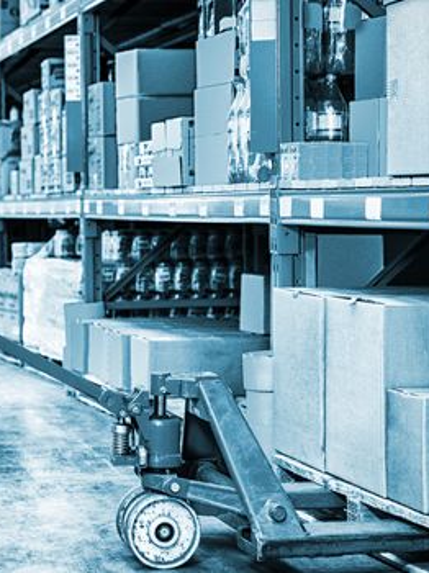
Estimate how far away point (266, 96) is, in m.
4.10
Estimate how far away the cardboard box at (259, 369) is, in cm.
402.3
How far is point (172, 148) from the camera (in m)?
5.00
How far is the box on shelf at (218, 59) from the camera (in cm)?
459.4
